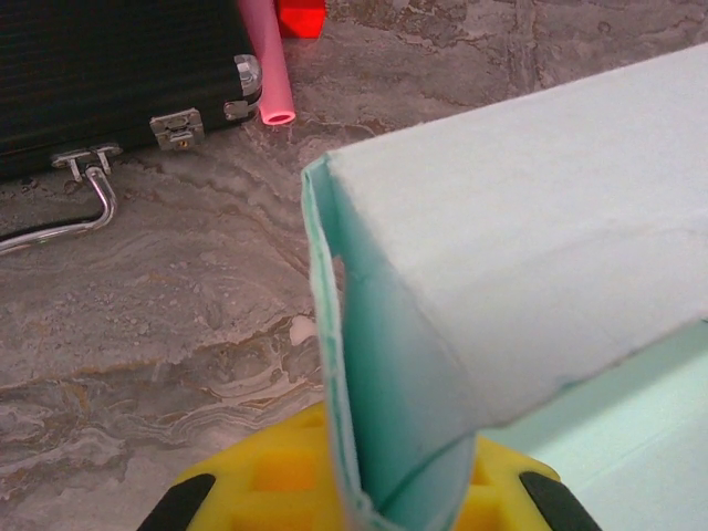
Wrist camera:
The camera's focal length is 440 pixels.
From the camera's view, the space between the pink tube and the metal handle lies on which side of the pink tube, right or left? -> left
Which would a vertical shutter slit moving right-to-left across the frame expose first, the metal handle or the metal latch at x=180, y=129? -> the metal latch
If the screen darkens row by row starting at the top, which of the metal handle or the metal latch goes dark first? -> the metal latch
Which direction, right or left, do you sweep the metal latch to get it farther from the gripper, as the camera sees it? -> left
